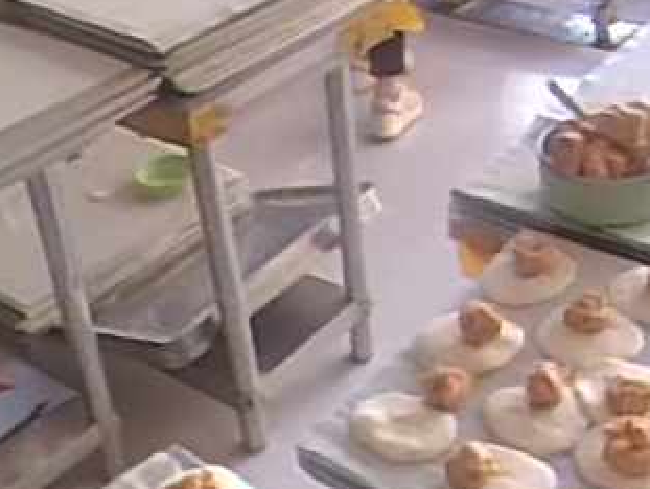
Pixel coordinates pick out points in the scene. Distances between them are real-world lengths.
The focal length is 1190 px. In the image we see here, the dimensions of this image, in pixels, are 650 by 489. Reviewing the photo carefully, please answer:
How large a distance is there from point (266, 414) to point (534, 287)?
3.412ft

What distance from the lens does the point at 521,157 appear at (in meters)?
1.333

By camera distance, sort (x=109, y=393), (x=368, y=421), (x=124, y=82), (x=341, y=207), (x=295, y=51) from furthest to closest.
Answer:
(x=341, y=207) → (x=109, y=393) → (x=295, y=51) → (x=124, y=82) → (x=368, y=421)

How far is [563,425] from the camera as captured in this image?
3.296ft

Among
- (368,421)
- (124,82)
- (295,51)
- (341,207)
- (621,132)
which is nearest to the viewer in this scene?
(368,421)

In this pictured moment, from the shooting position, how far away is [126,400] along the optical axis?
82.87 inches

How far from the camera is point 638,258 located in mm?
1200

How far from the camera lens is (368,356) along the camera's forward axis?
91.57 inches

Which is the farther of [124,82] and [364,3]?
[364,3]

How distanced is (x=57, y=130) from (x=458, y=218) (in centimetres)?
60.9

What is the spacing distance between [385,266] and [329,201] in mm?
170

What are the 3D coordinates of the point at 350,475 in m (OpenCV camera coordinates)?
(0.021, 0.195, 0.997)

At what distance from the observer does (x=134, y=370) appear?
2.096m

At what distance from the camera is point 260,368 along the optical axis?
7.025ft

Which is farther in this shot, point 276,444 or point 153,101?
point 276,444

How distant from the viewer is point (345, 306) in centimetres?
228.0

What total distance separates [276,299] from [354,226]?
0.901ft

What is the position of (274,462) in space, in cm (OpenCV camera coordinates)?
(-9.0, 39.2, 212.0)

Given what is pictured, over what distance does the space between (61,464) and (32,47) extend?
714 millimetres

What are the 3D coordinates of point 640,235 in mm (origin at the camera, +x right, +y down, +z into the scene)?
(317, -9, 1203)

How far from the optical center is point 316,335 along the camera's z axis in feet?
7.364

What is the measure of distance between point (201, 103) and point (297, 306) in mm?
593

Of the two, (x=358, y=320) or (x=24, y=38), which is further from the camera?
(x=358, y=320)
